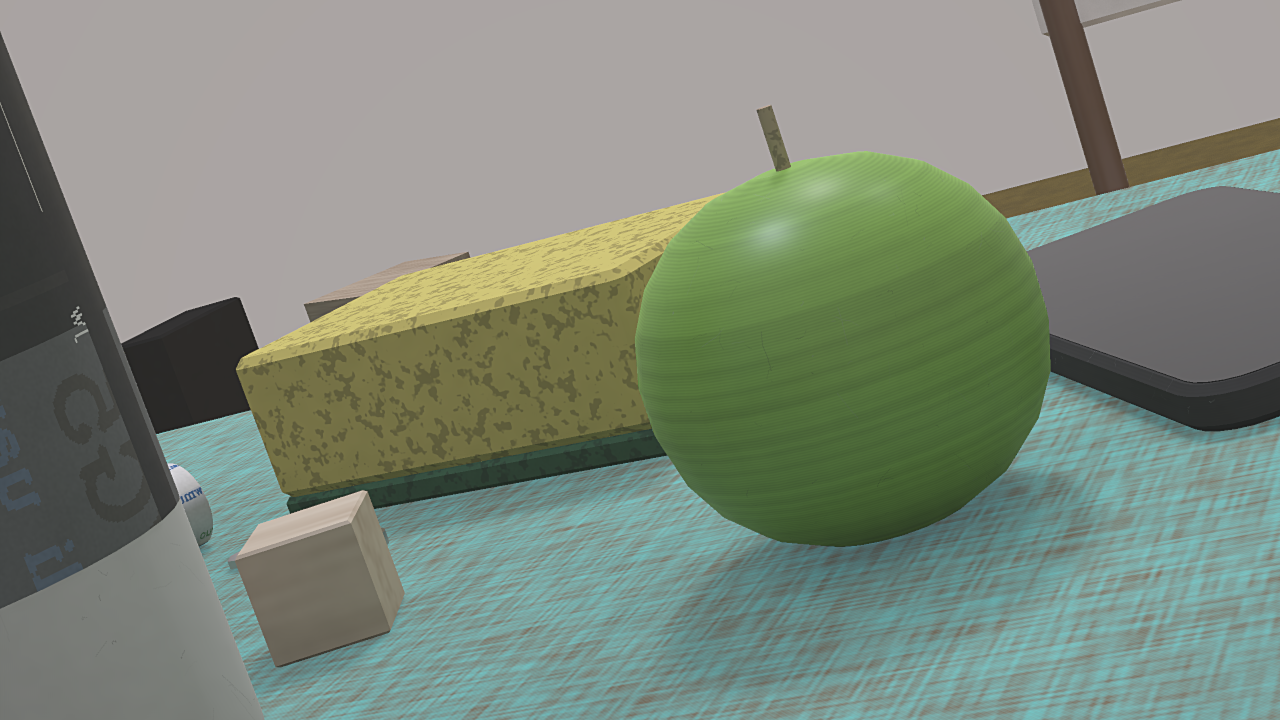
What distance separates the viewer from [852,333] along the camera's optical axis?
0.314 metres

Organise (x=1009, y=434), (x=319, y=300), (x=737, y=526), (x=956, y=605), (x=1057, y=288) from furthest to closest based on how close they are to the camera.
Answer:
1. (x=319, y=300)
2. (x=1057, y=288)
3. (x=737, y=526)
4. (x=1009, y=434)
5. (x=956, y=605)

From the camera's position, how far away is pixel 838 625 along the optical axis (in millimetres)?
313

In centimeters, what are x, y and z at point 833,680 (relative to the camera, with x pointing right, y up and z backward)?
(2.6, -4.3, -29.3)

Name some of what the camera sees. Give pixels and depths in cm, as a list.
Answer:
- phone (1173, 307): 39.4 cm
- sponge (468, 372): 46.5 cm

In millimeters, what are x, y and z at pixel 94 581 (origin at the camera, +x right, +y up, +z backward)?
(-82, -33, -325)

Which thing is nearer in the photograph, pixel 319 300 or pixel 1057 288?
pixel 1057 288

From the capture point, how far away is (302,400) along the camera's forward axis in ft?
1.606

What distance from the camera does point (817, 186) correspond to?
0.327 meters

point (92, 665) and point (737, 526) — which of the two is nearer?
point (92, 665)

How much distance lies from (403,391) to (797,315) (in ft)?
0.579

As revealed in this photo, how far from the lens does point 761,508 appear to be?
0.330 m

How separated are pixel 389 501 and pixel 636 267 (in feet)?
0.283

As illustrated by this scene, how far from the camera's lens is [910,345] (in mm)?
314

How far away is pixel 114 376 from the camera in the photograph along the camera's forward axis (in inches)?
13.37

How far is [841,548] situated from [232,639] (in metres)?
0.101

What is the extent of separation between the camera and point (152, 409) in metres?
3.068

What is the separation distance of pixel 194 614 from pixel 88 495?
0.029m
